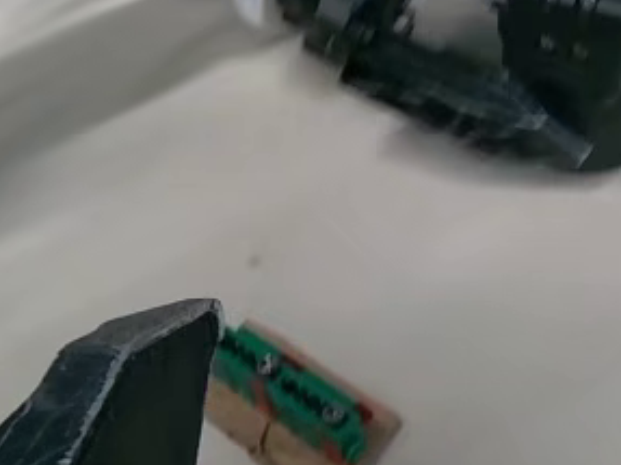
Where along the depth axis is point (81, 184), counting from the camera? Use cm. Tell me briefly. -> Somewhere near 27.7 centimeters.
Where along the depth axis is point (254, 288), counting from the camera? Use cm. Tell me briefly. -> Somewhere near 23.6 centimeters.
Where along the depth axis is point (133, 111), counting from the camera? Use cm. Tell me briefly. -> Somewhere near 30.0 centimeters.
